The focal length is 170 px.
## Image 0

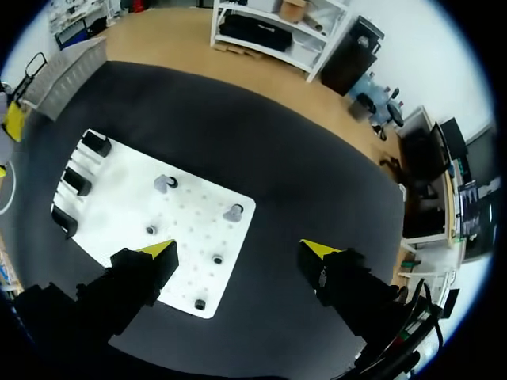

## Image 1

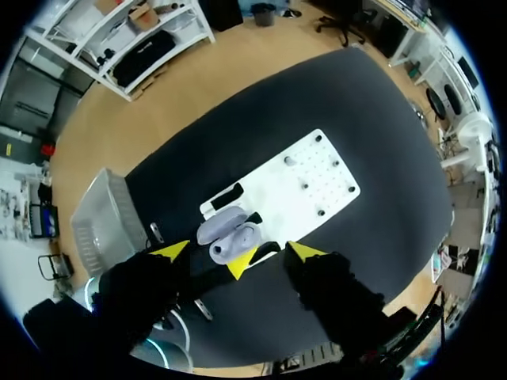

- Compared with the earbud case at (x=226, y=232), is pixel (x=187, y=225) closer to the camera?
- no
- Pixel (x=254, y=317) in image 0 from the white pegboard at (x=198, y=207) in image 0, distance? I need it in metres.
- Around 0.157 m.
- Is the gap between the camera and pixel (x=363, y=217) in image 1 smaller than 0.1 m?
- no
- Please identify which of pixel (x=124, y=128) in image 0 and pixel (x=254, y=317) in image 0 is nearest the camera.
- That would be pixel (x=254, y=317) in image 0.
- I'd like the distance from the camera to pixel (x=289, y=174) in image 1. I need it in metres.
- I'd say 0.310 m.
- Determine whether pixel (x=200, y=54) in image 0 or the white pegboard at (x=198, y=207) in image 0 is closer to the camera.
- That would be the white pegboard at (x=198, y=207) in image 0.
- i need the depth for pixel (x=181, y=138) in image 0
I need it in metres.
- The camera is 0.211 m from pixel (x=181, y=138) in image 0.
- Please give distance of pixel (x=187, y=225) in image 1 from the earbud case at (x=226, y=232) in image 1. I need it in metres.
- They're about 0.239 m apart.
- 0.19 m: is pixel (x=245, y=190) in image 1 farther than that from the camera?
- yes
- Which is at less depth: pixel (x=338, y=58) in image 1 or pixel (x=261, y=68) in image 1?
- Pixel (x=338, y=58) in image 1 is closer to the camera.
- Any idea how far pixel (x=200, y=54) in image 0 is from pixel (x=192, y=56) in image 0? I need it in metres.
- approx 0.092 m
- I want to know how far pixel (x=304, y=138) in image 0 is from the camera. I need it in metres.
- 0.249 m.
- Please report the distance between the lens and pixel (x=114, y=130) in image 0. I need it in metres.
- Estimated at 0.194 m.
